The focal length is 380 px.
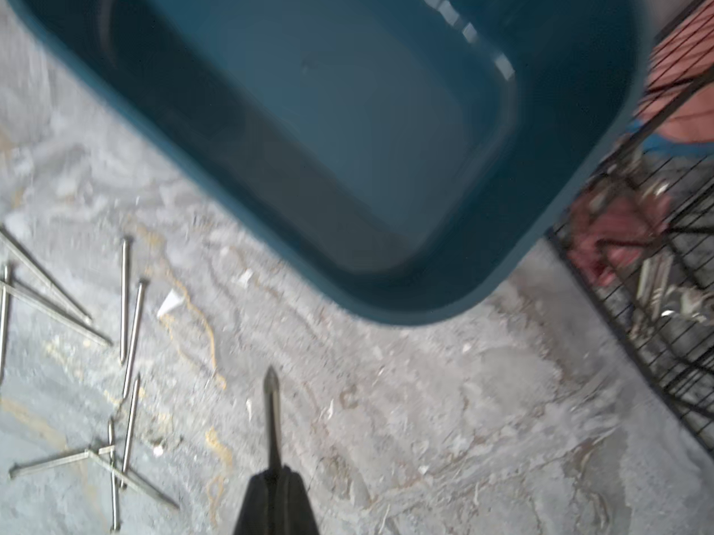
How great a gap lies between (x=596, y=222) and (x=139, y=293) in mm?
282

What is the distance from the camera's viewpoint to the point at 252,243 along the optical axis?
22.6 cm

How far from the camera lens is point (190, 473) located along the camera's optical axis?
234 mm

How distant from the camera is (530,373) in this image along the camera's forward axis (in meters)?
0.285

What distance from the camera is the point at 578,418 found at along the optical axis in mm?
299

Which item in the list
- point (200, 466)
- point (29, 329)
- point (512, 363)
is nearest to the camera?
point (29, 329)

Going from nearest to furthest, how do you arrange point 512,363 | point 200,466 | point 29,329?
point 29,329 → point 200,466 → point 512,363

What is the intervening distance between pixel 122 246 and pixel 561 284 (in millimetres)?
282

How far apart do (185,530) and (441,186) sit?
10.65 inches

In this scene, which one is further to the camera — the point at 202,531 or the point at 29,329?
the point at 202,531

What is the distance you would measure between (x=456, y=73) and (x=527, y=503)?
0.279m

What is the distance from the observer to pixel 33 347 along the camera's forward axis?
0.199 meters

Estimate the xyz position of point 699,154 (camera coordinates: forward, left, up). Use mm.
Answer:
(256, -186, 58)

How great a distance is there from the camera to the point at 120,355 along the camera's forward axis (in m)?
0.213

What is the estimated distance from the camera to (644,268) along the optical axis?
0.939 feet

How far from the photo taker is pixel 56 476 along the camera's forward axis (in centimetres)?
21.2

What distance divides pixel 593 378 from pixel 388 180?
0.196 m

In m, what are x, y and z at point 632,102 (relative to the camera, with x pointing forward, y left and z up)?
(0.175, -0.105, 0.060)

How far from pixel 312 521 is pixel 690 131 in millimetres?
279

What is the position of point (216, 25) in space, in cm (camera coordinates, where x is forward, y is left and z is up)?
(20.4, 7.9, 12.6)

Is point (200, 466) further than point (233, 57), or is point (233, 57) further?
point (200, 466)

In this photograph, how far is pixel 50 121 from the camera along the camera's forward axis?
189 millimetres

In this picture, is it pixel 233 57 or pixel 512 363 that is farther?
pixel 512 363
